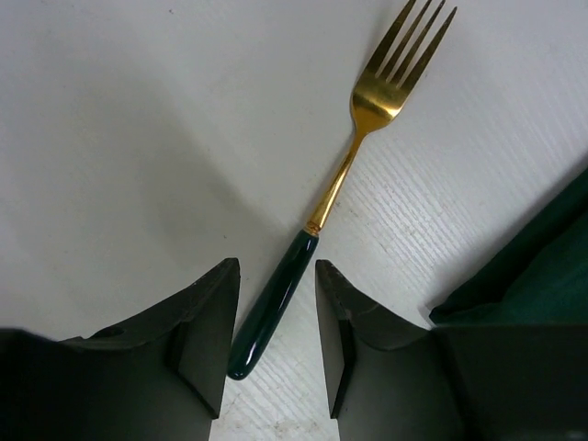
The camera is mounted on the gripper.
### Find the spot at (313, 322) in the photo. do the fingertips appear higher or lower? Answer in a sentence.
In the photo, the fingertips appear higher than the spot at (313, 322).

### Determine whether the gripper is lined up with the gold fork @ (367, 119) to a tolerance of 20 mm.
no

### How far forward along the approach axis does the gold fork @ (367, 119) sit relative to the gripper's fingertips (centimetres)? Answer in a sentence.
Along the gripper's pointing direction, the gold fork @ (367, 119) lies ahead of the fingertips by 5.9 cm.

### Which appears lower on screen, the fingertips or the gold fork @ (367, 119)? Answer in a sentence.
In the image, the fingertips appear lower than the gold fork @ (367, 119).

